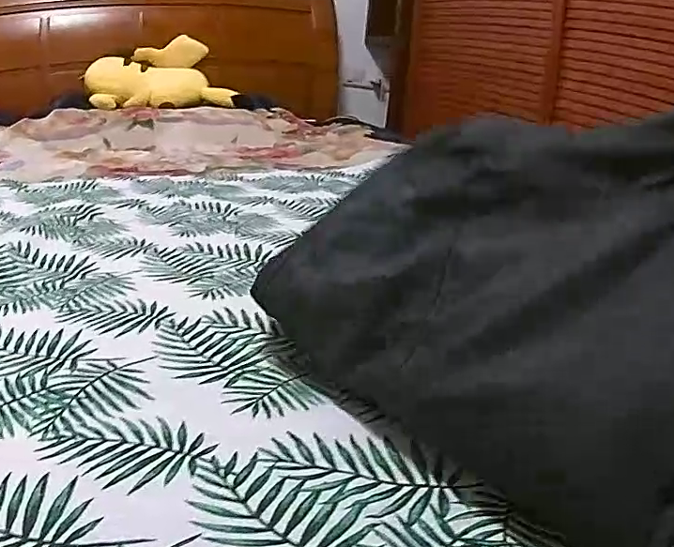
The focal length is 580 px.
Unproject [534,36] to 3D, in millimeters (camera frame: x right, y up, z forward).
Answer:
(478, 594, 1270)

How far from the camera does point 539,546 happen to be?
0.257m

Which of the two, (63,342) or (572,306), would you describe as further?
(63,342)

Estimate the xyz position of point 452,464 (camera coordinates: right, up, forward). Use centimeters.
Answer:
(6.8, -10.6, 31.4)

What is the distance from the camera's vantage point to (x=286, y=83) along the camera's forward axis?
1.946 metres

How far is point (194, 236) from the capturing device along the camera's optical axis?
2.267ft

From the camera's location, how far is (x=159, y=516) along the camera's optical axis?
24.7 cm

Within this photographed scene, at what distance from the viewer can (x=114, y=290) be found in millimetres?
520

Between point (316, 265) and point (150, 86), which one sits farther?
point (150, 86)

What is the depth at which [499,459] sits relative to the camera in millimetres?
262

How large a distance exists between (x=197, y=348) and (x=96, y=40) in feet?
5.275

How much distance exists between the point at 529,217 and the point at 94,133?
136.0cm

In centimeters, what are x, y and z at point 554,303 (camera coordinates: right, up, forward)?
(10.2, -1.0, 25.9)

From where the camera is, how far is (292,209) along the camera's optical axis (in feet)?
2.778

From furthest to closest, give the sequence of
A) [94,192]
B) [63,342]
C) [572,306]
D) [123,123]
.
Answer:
1. [123,123]
2. [94,192]
3. [63,342]
4. [572,306]

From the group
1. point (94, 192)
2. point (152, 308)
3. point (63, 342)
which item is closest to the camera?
point (63, 342)

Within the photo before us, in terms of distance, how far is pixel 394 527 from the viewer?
0.258 m

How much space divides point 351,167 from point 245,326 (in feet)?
2.505

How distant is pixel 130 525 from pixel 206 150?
1.210 metres

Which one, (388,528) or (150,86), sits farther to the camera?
(150,86)

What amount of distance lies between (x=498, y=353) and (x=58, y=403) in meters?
0.264

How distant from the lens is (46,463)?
0.897 ft

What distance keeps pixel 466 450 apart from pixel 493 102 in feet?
4.340
